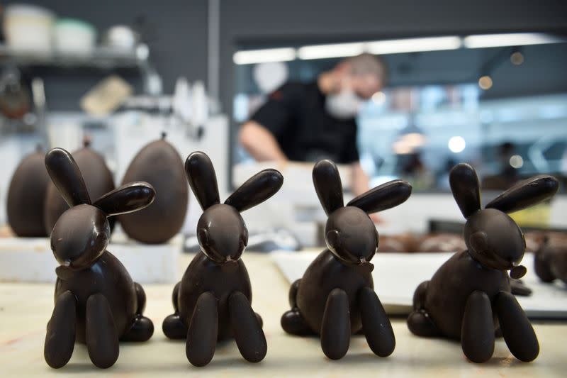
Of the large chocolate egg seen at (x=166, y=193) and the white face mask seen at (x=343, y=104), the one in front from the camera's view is the large chocolate egg.
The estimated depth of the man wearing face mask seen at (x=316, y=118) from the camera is 11 ft.
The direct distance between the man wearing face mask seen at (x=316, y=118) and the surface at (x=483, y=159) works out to 3 ft.
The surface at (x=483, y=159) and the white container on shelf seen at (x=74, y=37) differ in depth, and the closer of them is the white container on shelf seen at (x=74, y=37).
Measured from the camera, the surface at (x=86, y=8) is 11 ft away.
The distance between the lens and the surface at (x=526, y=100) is 12 ft.
